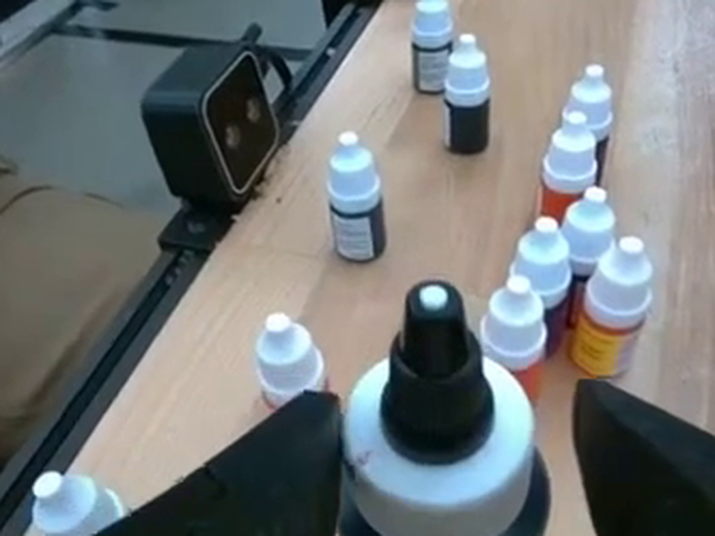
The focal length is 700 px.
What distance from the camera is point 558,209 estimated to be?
9.45 inches

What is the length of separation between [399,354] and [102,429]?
158mm

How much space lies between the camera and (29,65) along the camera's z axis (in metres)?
2.137

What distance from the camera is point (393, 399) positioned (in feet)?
0.288

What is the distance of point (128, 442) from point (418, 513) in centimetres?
14.3

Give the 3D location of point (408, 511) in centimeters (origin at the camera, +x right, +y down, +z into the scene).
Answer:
(0.7, 3.2, 9.0)

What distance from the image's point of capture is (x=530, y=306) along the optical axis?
17.7 cm

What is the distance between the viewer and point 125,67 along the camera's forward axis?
2.069 meters

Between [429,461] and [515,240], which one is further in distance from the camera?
[515,240]

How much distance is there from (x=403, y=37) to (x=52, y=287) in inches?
14.74

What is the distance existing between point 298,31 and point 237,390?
6.684 feet

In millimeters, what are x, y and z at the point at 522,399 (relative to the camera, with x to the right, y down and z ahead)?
(23, 18, 97)

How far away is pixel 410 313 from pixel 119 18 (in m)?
2.488

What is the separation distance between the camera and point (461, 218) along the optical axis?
0.265 metres

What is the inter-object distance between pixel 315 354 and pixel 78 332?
1.489 feet

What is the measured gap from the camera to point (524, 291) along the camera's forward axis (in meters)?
0.176

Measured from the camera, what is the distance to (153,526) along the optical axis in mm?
63

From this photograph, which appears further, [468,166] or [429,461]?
[468,166]

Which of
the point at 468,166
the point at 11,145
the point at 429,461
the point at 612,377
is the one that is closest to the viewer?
the point at 429,461

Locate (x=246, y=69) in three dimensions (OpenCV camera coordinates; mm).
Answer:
(-41, -74, 266)

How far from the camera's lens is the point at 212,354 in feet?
0.756

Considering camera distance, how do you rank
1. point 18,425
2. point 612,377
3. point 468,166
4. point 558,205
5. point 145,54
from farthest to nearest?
point 145,54 > point 18,425 > point 468,166 > point 558,205 > point 612,377

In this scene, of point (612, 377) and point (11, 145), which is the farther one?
point (11, 145)
